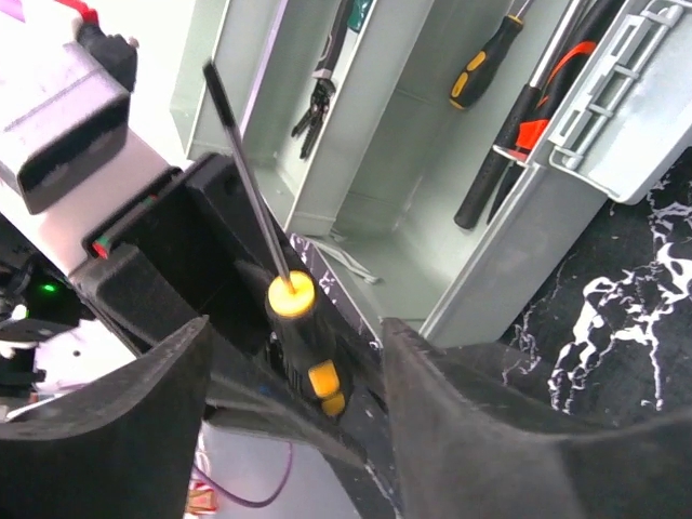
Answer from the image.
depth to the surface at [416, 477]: 10.2 centimeters.
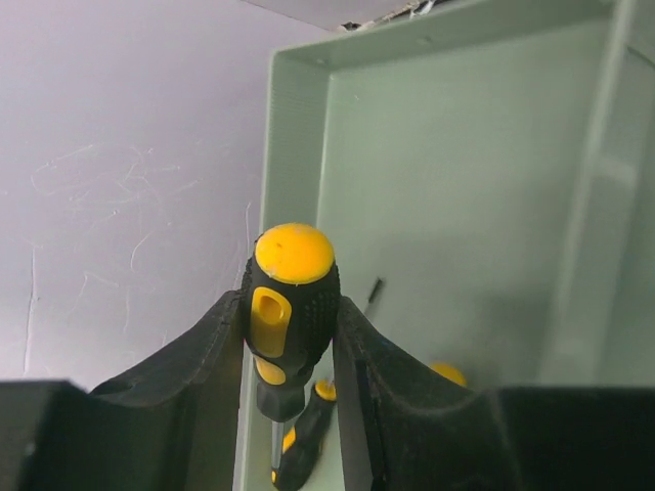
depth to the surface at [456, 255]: 20.6 centimeters.
